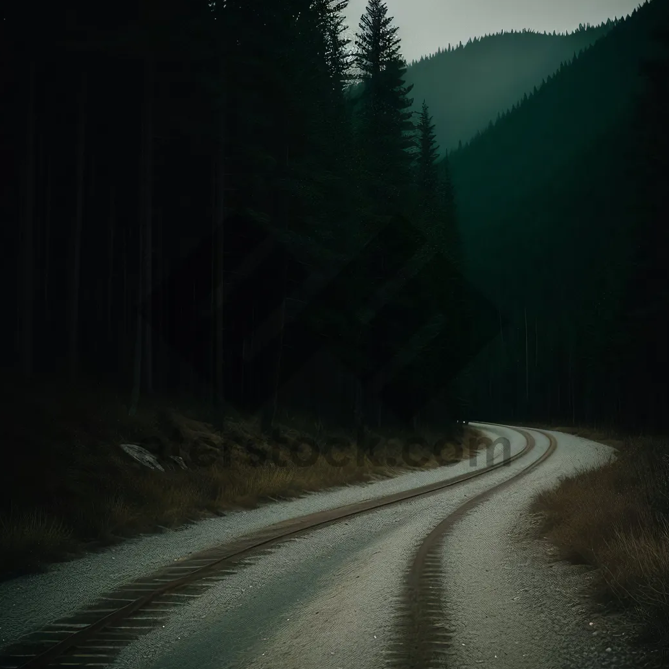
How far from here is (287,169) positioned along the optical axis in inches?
891

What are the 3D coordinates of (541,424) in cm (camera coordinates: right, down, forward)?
(2582, 1120, 7522)

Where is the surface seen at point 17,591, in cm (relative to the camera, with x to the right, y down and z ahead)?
(-401, 325, 748)

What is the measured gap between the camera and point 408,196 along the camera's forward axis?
3328 centimetres

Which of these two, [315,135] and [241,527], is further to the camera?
[315,135]

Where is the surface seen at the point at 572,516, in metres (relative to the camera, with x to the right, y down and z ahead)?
(4.44, 3.39, 11.28)

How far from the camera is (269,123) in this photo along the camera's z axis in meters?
21.8

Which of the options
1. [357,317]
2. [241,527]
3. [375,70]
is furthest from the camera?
[375,70]

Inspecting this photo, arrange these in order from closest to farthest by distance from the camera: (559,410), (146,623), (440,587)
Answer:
(146,623) → (440,587) → (559,410)

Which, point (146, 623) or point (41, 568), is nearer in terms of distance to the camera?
point (146, 623)

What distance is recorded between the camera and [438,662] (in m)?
5.25

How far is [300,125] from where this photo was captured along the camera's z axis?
2318 centimetres

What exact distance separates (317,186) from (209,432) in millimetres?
10908

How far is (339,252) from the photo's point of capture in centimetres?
2780

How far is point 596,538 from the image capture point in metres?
9.25

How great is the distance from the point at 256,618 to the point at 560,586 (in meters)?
4.01

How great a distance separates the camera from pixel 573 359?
3075 inches

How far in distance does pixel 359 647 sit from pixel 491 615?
1.84 metres

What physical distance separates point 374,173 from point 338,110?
468 centimetres

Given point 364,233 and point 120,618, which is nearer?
point 120,618

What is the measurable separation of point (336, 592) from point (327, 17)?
2696 cm

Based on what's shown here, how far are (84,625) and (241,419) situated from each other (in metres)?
17.0

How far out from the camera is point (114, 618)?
6283 millimetres
